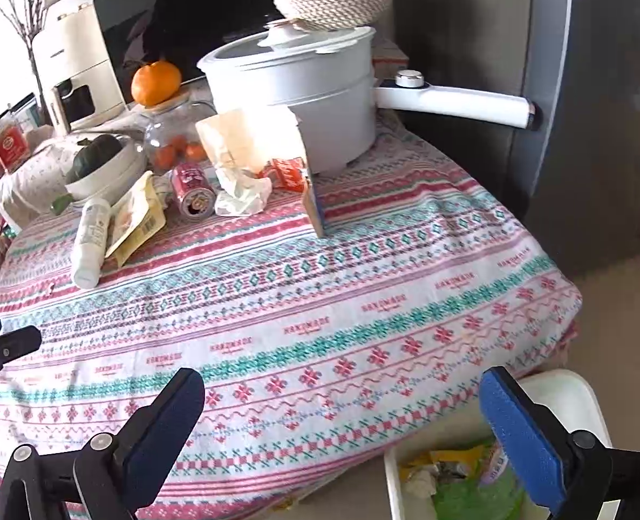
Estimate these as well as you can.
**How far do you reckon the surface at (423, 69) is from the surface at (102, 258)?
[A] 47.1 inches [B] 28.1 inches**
[B]

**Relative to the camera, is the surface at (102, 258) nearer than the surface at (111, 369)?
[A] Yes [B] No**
[B]

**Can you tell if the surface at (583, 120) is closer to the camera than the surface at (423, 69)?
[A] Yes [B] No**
[A]

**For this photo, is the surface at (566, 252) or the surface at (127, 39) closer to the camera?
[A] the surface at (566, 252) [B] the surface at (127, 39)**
[B]

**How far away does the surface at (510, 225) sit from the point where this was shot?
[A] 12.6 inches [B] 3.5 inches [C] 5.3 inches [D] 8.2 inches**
[A]

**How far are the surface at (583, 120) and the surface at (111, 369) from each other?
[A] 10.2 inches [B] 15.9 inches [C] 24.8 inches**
[C]

